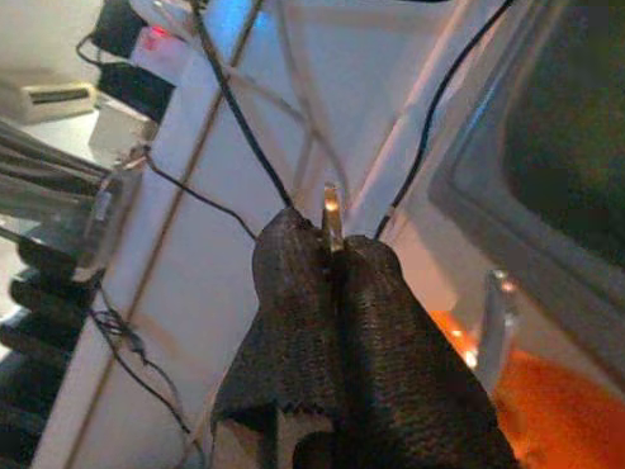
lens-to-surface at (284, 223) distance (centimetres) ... 10
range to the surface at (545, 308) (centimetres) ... 24
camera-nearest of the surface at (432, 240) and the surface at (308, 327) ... surface at (308, 327)
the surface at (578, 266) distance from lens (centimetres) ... 24
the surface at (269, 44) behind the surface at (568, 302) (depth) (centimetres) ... 22
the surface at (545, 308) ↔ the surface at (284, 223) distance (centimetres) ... 19
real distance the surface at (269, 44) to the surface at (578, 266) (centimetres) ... 32
